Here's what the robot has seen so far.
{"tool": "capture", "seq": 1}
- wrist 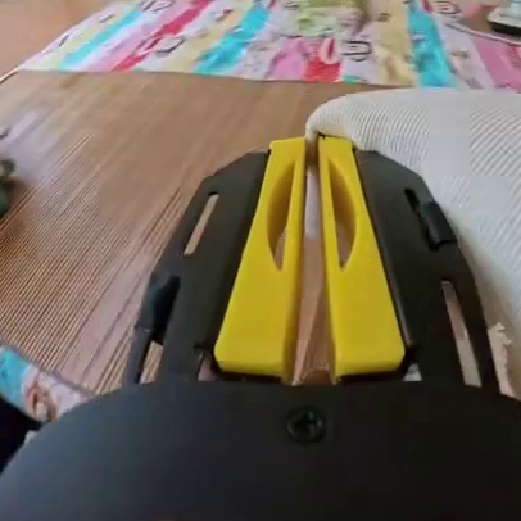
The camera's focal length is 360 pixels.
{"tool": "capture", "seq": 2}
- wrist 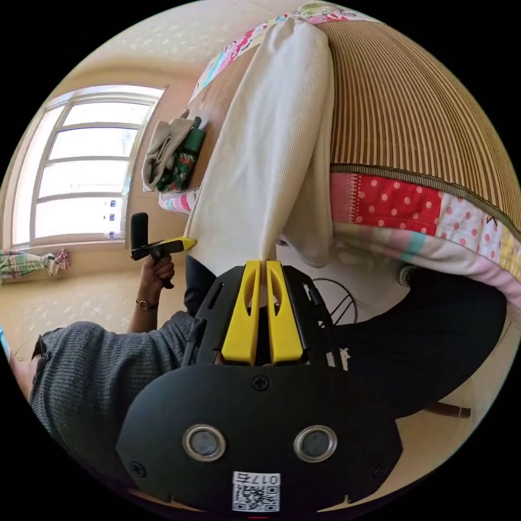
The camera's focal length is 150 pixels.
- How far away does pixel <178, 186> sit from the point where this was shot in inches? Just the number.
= 18.4
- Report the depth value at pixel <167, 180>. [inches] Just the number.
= 17.6
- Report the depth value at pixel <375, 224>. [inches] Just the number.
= 6.1
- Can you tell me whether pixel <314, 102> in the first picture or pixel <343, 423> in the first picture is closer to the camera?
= pixel <343, 423> in the first picture
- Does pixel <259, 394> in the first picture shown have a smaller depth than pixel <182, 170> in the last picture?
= Yes.
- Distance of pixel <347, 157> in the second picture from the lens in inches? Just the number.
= 5.7
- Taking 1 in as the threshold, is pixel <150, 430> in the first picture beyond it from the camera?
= Yes.
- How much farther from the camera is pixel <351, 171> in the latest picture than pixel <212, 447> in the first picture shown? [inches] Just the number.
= 3.7
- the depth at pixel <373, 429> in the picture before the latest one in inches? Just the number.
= 2.1
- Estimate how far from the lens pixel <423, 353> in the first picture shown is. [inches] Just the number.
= 2.5
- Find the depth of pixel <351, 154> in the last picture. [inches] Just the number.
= 5.6
